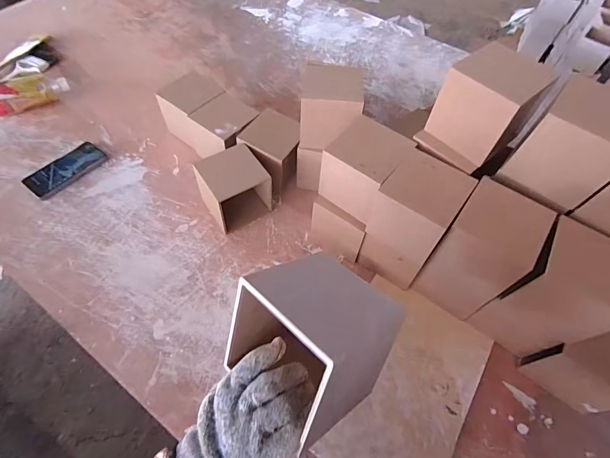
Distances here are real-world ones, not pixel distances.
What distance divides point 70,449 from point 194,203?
3.324 feet

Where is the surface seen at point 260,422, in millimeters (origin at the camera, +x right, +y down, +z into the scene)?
(-36, 157, 283)

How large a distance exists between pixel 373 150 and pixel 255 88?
20.81 inches

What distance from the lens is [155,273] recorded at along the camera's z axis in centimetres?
65.0

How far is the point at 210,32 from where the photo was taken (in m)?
1.08

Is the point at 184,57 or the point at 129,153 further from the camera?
the point at 184,57

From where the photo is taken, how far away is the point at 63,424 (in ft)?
3.76

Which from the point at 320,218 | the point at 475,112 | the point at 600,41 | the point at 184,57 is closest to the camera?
the point at 475,112

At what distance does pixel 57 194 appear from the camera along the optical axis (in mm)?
735

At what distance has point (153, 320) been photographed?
1.983ft

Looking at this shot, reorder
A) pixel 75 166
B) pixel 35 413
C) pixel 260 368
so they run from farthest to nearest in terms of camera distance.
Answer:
pixel 35 413, pixel 75 166, pixel 260 368

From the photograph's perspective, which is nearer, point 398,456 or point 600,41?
point 398,456

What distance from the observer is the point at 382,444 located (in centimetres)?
50.9

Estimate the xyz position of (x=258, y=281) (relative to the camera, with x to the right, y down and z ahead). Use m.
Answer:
(-0.040, 0.045, 0.300)

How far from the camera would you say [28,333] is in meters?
1.30

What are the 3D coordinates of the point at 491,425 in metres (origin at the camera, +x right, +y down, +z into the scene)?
(0.290, 0.305, 0.543)

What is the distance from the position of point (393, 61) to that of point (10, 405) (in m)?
1.69

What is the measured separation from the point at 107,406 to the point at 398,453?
1.10 meters

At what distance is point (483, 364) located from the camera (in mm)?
587

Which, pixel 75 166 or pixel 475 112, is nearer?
pixel 475 112

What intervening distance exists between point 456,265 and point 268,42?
2.986 ft

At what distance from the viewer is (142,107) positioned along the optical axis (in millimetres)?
894

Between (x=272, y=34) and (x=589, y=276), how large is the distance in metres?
1.05
